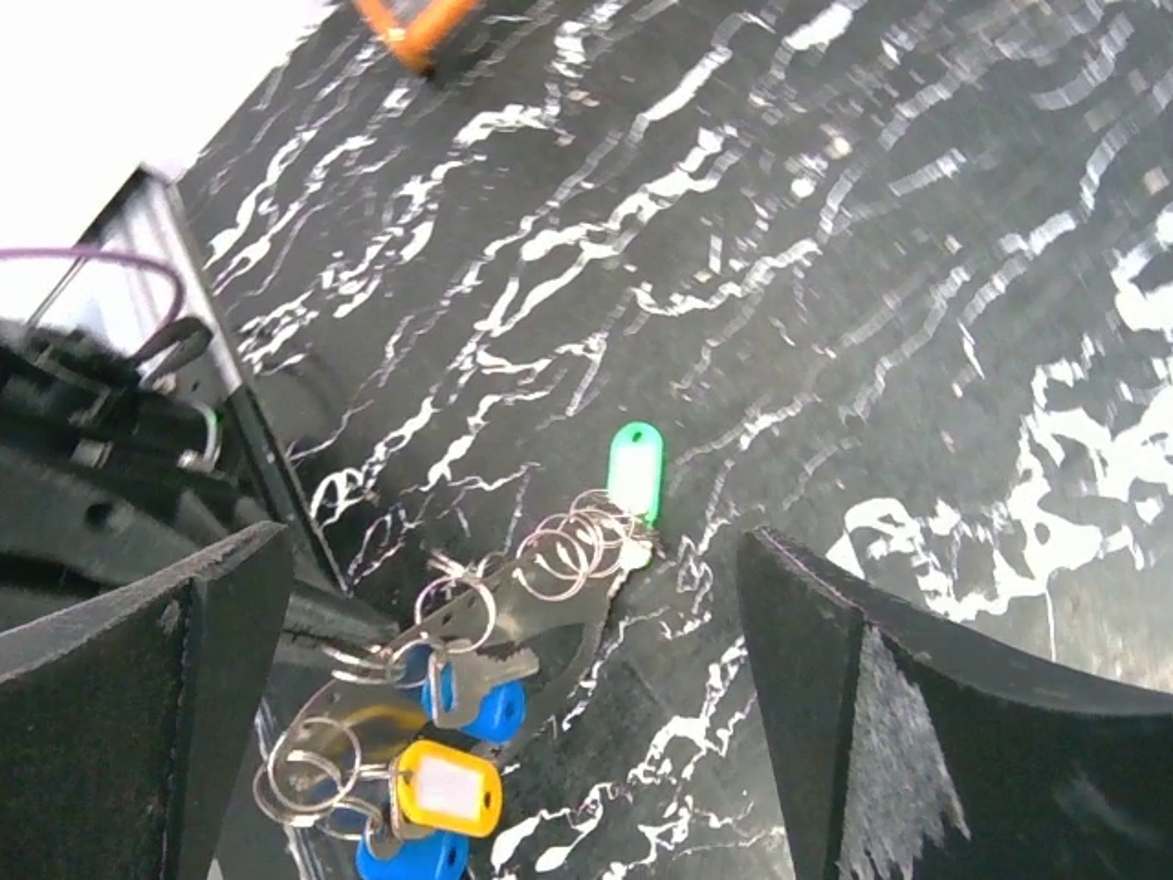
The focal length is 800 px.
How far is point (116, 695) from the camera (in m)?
0.087
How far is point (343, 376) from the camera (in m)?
0.447
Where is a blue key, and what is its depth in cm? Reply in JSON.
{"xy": [493, 728], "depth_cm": 24.0}
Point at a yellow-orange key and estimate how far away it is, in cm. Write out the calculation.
Position in the image: (444, 780)
Edges: (438, 827), (457, 751)
Apparent span = √((457 − 438)² + (827 − 751)²) = 78 px
True span ≈ 2.0 cm
Depth = focal length × true span ÷ apparent span = 800 × 2.0 ÷ 78 = 20.5 cm
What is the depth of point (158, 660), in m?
0.097
